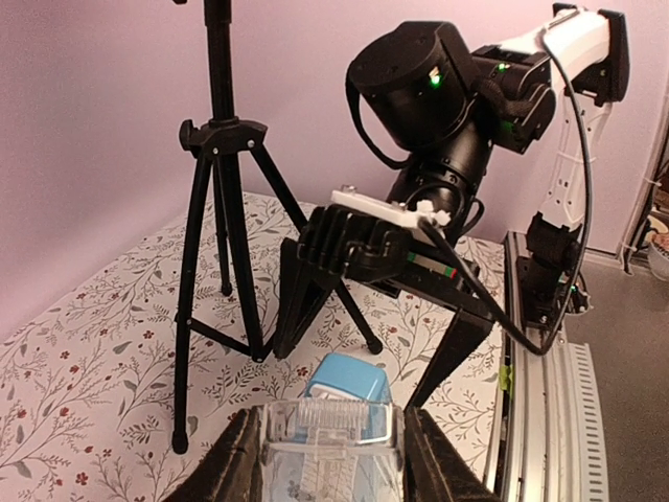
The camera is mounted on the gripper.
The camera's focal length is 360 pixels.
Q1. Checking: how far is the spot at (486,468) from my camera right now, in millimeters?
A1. Roughly 303 mm from the viewpoint.

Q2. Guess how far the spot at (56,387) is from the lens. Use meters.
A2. Somewhere near 0.361 m.

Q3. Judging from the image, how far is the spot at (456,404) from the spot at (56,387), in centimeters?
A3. 52.4 cm or so.

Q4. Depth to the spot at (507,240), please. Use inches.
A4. Roughly 28.1 in from the viewpoint.

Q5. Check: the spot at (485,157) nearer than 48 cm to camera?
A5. yes

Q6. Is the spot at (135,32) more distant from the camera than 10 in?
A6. yes

